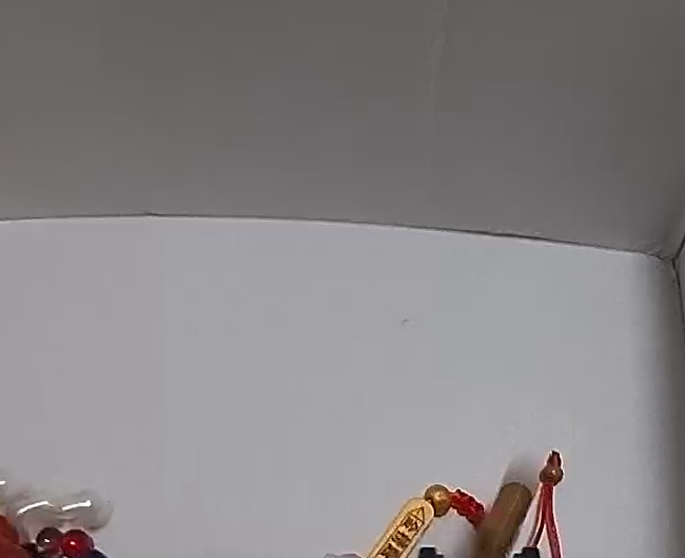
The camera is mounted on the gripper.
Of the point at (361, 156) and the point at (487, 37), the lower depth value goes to the point at (487, 37).
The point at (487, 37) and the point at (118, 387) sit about 16 cm from each other.
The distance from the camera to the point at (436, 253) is 23 cm.
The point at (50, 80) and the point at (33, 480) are 14 cm apart.
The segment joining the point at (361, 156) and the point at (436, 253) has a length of 5 cm.
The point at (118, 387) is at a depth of 21 cm.
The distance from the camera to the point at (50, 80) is 21 cm.
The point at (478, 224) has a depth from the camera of 23 cm.
